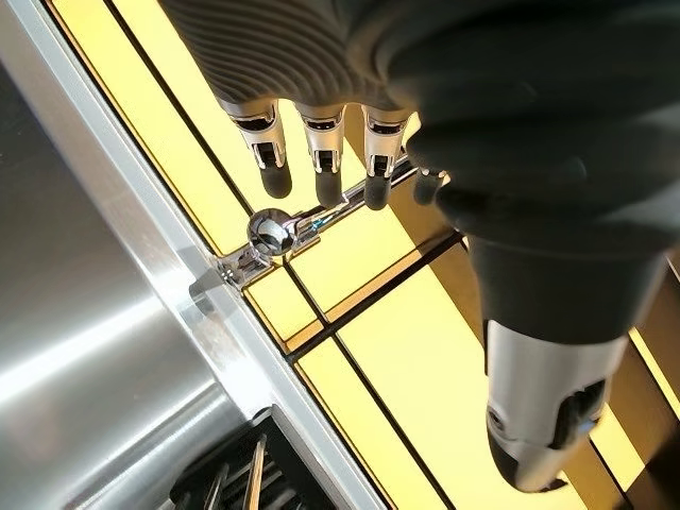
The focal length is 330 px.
| shallower of the spot at pixel column 580, row 160 and the spot at pixel column 548, row 437 | spot at pixel column 580, row 160 |
| the spot at pixel column 611, row 126 depth from viewpoint (cm) | 4 |
| the spot at pixel column 35, row 106 camera distance (cm) | 30 |
| depth to the spot at pixel column 529, row 432 (cm) | 8 |
